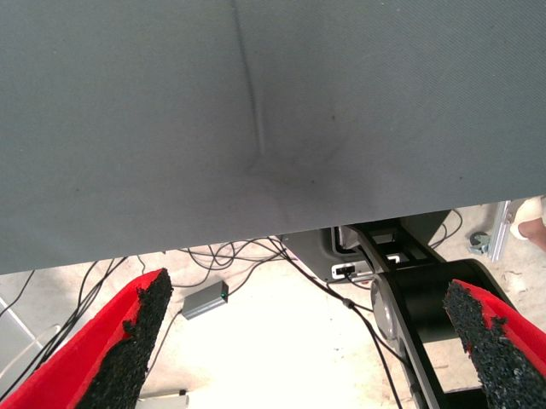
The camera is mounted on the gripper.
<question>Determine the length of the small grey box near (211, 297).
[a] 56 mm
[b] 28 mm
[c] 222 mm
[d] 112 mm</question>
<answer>c</answer>
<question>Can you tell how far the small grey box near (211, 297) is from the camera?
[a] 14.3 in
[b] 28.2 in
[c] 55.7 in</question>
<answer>c</answer>
